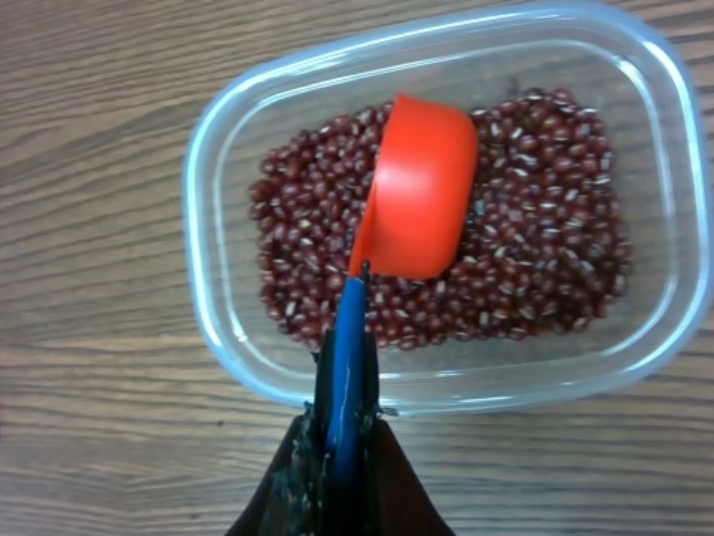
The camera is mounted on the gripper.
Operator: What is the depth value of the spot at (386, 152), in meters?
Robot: ~0.156 meters
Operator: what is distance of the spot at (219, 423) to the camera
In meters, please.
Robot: ~0.243 meters
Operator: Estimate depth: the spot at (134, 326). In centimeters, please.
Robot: ~25.4 centimeters
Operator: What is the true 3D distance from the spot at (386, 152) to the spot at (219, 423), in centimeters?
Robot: ~16.4 centimeters
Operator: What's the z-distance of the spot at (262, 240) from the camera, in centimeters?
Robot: ~19.1 centimeters
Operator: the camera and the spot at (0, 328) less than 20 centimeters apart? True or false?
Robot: false
